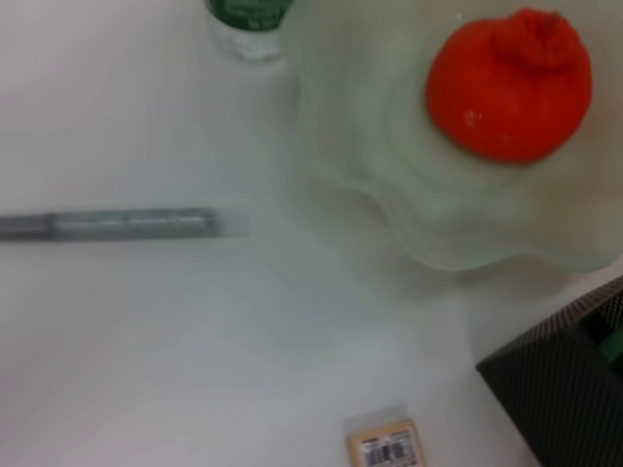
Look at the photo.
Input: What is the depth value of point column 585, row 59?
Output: Somewhere near 306 mm.
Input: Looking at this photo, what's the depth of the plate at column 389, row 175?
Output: Roughly 334 mm.
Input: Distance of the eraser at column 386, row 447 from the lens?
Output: That's 269 mm.
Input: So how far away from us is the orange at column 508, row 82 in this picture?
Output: Roughly 304 mm.
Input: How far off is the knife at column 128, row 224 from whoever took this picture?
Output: 305 mm.
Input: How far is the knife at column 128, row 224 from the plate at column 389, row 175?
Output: It's about 144 mm.
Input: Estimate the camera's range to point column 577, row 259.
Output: Estimated at 283 mm.
